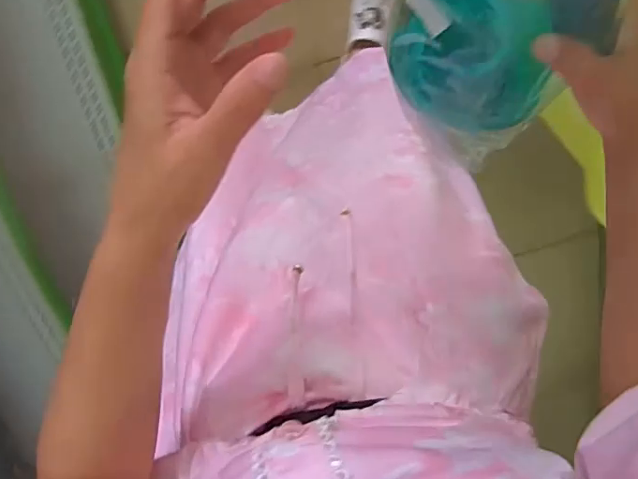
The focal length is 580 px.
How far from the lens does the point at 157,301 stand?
1.007 ft

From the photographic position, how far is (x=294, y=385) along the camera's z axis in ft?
1.227

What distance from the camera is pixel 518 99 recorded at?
28.3 centimetres

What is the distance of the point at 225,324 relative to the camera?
47.4 cm

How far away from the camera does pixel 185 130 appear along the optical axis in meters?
0.225

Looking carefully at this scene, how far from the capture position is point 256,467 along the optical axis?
0.773 feet

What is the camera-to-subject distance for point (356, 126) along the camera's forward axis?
0.689 metres

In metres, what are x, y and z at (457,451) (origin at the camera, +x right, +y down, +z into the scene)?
(0.058, 0.090, 0.225)

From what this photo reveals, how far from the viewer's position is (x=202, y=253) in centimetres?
58.5

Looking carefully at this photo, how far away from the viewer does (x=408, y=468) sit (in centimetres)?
21.5
